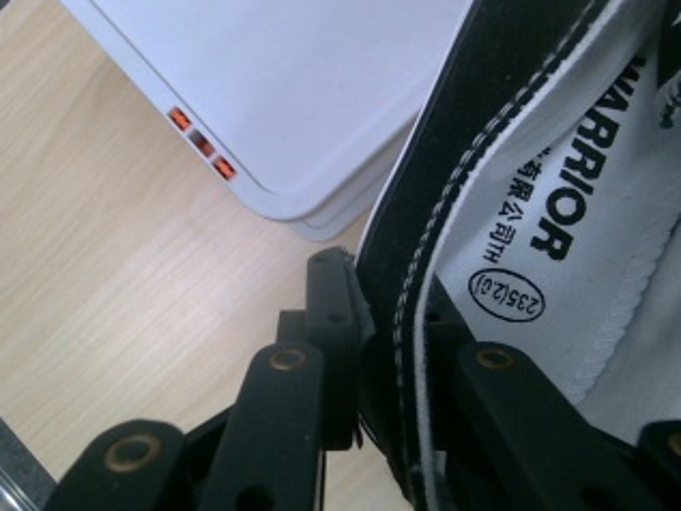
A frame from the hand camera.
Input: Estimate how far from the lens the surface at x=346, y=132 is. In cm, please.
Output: 17.6 centimeters or so.
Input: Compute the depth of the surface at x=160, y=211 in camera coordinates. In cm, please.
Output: Approximately 34.8 centimeters.
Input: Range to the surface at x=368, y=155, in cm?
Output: Roughly 17.5 centimeters.
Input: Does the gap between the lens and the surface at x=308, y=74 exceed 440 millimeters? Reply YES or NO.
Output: NO
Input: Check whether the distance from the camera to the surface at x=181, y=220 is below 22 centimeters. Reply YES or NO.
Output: NO
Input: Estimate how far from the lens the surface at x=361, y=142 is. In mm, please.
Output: Its depth is about 175 millimeters.
